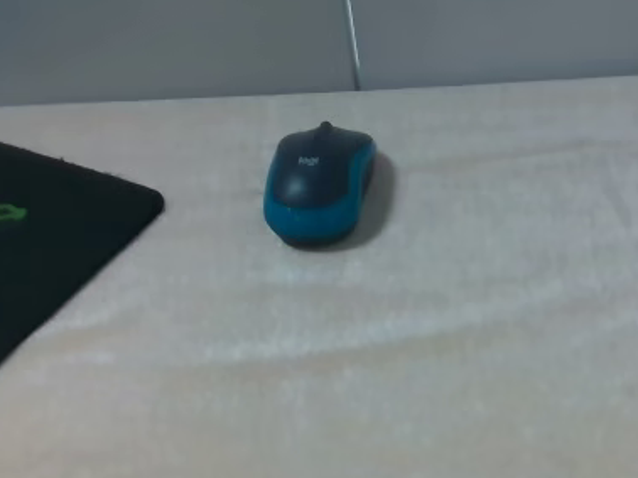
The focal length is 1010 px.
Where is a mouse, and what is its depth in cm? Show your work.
Position in the image: (324, 164)
Opposite edges: (268, 171), (362, 199)
Size in the image = √((362 - 268)² + (199 - 171)²) = 98 px
Real size ≈ 5.4 cm
Distance from the camera = focal length · real size / size in the image = 1010 · 5.4 / 98 = 55.7 cm
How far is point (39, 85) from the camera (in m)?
0.680
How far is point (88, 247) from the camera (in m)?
0.578
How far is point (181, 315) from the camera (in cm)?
53.8
